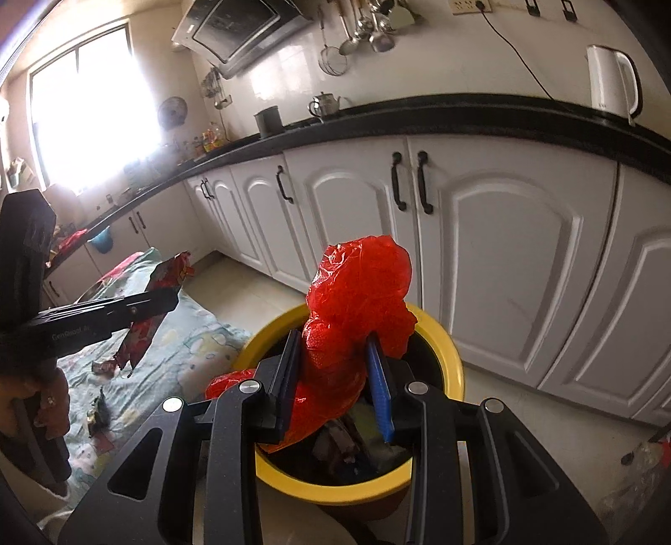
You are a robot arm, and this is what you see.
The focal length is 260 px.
Looking at pixel column 315, row 251 and pixel column 297, row 367, the camera sits closer to pixel column 297, row 367.
Looking at pixel column 215, row 203 and the crumpled red plastic bag at column 361, row 294, the camera sits closer to the crumpled red plastic bag at column 361, row 294.
Looking at pixel column 205, row 78 and pixel column 418, row 165, the camera sits closer to pixel column 418, row 165.
Looking at pixel column 267, row 68 and pixel column 298, row 135, the camera sits closer to pixel column 298, row 135.
